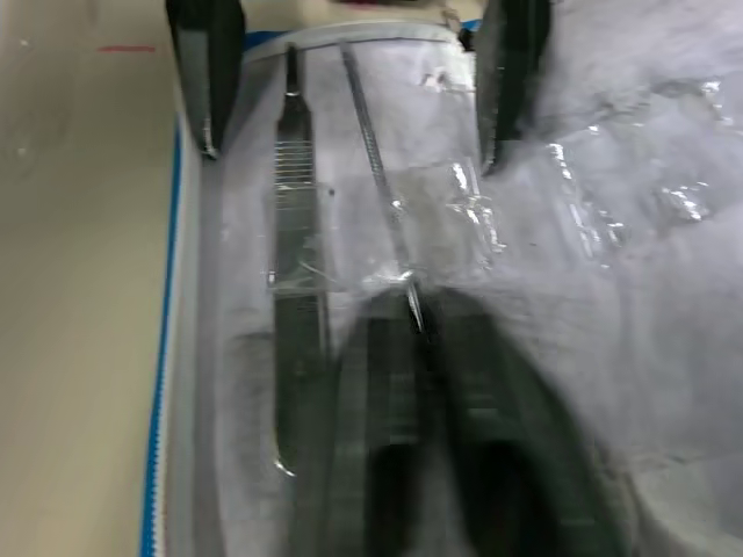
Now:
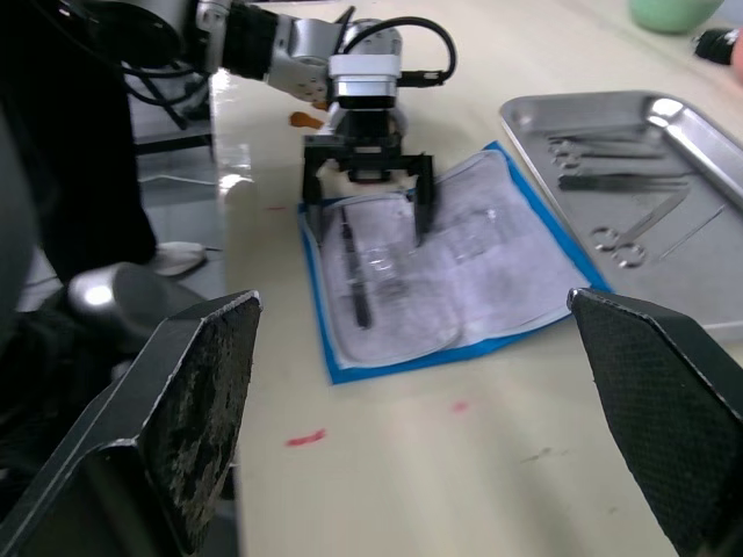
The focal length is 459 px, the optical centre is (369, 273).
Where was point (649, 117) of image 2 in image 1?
out of view
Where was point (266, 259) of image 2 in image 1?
[64, 186]
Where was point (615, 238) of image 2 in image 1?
out of view
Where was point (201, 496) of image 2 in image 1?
on the gripper
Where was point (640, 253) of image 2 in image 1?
out of view
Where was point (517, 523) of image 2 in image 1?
out of view
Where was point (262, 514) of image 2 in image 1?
out of view
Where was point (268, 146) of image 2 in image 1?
out of view
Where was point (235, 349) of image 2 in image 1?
on the gripper
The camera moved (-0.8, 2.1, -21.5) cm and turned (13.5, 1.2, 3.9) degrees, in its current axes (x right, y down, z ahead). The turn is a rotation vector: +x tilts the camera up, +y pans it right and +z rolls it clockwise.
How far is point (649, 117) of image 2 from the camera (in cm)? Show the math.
Match in image 1: out of view, so can't triangulate
Estimated depth: about 45.9 cm
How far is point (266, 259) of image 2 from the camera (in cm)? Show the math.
Match in image 1: (64, 186)
Lens distortion: small
Without the rotation = (64, 186) rotated by (-13.5, -1.2, -3.9) degrees = (52, 316)
Disparity in x = 52 - 266 = -214 px
Pixels from centre = 52 - 369 = -317 px
Depth = (focal length * move right - pixels from centre * move ahead) / disparity = (459 * (-0.8) - (-317) * (-21.5)) / (-214) = (-367.2 - 6815.5) / (-214) = -7182.7 / (-214) = 33.6 cm
